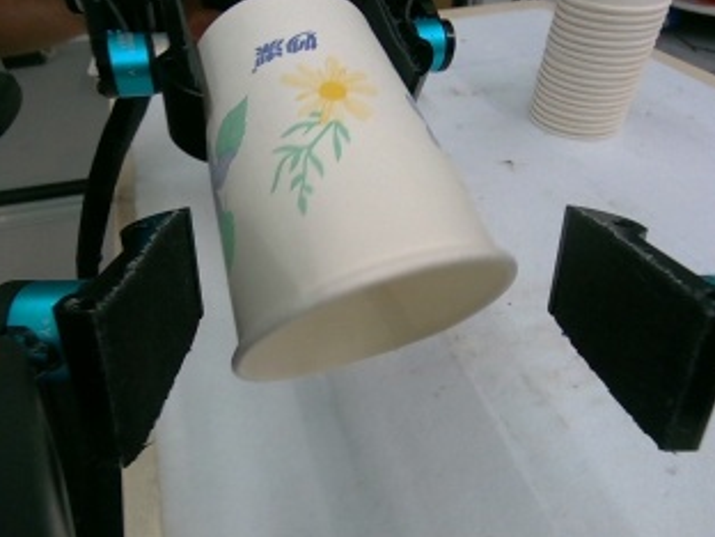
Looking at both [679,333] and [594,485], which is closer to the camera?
[679,333]

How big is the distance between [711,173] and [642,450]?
245mm

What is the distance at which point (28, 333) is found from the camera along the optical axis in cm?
7.4

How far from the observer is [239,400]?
21.9 centimetres

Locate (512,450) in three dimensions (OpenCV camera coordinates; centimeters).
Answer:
(6.3, 7.4, 20.6)

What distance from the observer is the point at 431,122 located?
1.330 feet

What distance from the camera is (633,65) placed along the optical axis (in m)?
0.36

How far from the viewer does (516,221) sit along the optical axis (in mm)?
314

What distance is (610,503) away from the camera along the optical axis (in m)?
0.19

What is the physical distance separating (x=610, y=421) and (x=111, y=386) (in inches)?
8.26

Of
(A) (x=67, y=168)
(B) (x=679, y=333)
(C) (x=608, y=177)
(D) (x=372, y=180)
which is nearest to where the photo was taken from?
(B) (x=679, y=333)

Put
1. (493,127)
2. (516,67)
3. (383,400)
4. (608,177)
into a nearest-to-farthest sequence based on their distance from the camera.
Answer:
1. (383,400)
2. (608,177)
3. (493,127)
4. (516,67)

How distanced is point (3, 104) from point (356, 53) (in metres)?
0.35

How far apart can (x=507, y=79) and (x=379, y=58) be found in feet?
1.28

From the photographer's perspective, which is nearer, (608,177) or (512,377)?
(512,377)

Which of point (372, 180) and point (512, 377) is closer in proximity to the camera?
point (372, 180)

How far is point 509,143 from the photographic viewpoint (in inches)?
15.12

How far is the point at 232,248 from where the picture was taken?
0.11 m

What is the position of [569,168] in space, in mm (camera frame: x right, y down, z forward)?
(150, -71, 358)

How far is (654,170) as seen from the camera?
35.8cm

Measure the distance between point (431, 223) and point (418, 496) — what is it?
0.14m

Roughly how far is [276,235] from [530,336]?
0.18 meters

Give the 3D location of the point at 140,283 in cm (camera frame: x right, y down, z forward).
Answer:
(-3.6, 0.2, 8.1)
